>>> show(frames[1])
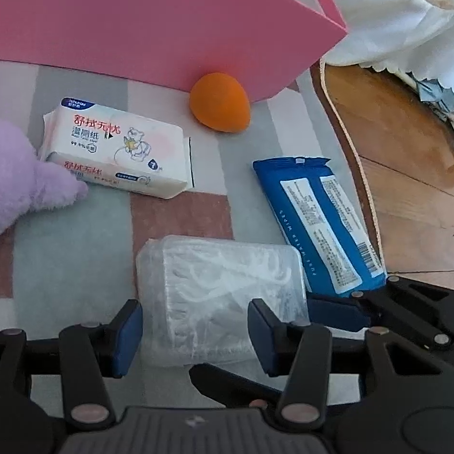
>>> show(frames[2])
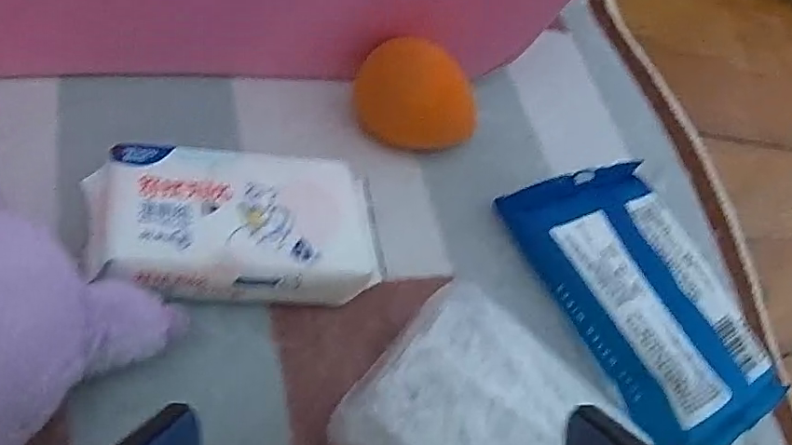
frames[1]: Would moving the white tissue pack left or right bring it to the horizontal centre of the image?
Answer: right
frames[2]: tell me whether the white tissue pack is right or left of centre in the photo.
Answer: left
